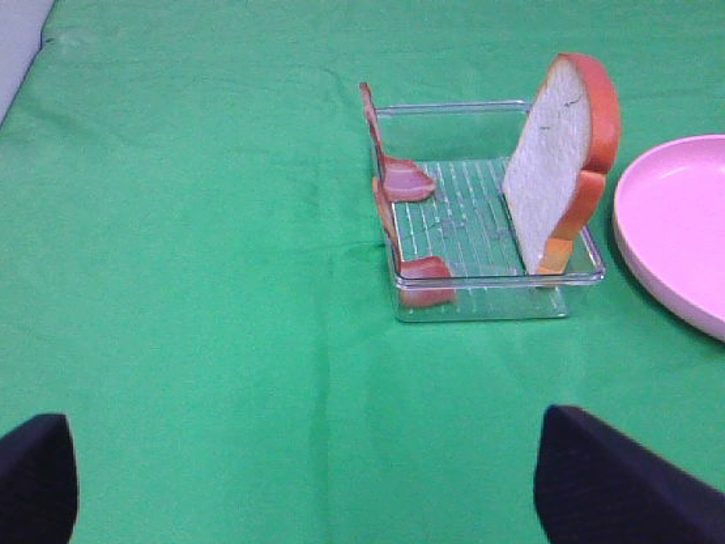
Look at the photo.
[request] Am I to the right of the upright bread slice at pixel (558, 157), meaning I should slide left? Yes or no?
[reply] no
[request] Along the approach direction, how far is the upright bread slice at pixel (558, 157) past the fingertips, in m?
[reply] 0.314m
